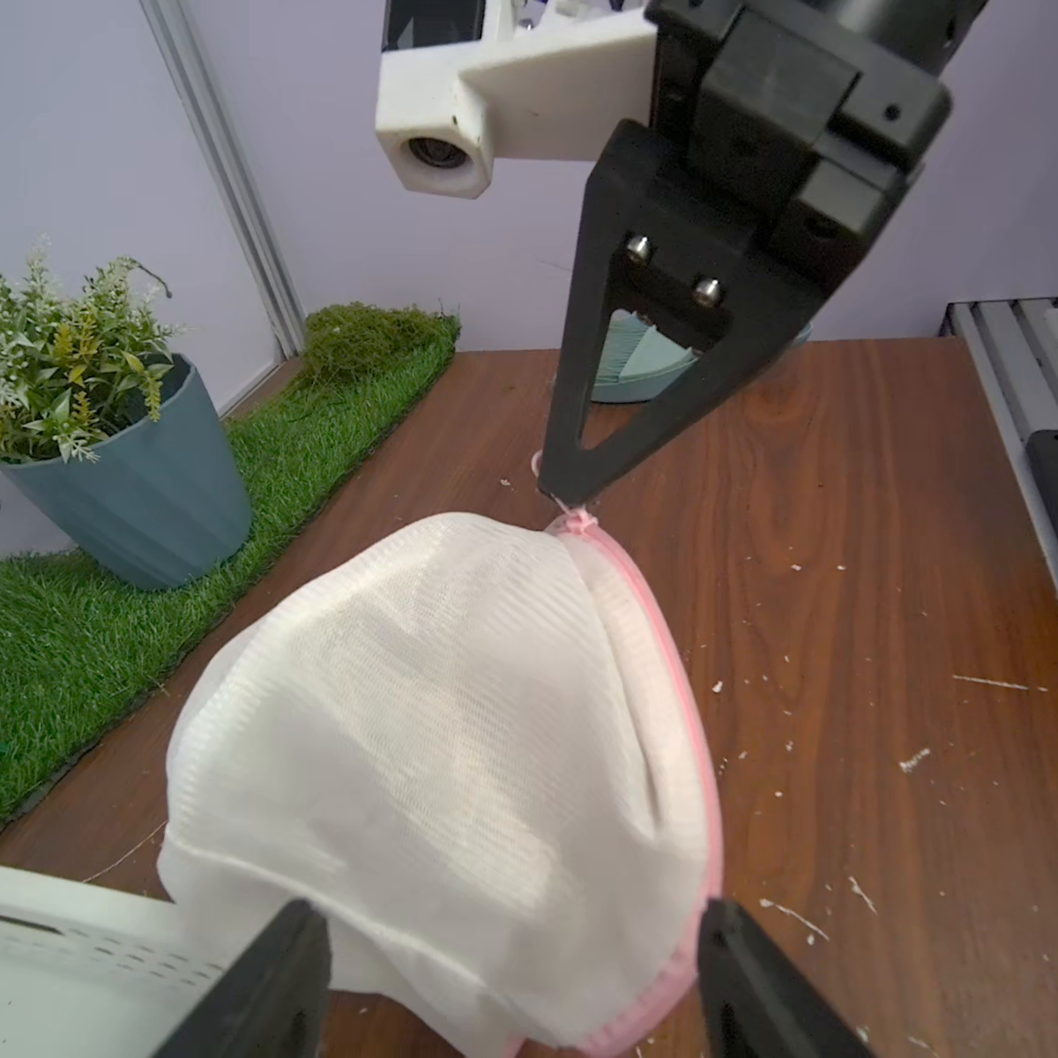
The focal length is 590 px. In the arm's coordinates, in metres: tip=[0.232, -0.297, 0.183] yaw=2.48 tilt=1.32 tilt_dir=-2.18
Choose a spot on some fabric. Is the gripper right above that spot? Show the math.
Fabric: at (443, 732)
Where the gripper would land: below the image
Error right in the image ≈ -0.019 m
Error up in the image ≈ 0.049 m
Image right, in the arm's axes = (cos(yaw), sin(yaw)) = (cos(2.48), sin(2.48)) = (-0.789, 0.614)
Image up, in the arm's axes = (-sin(yaw), cos(yaw)) = (-0.614, -0.789)
Move = error right × image right + error up × image up = -0.019 × (-0.789, 0.614) + 0.049 × (-0.614, -0.789) = (-0.015, -0.050) m
Target = tip + move = (0.232, -0.297) + (-0.015, -0.050) = (0.217, -0.347) m
Distance to move = √((-0.015)² + (-0.050)²) = 0.052 m
Lined up (within 0.02 m)? 0.052 ≥ 0.02, so no
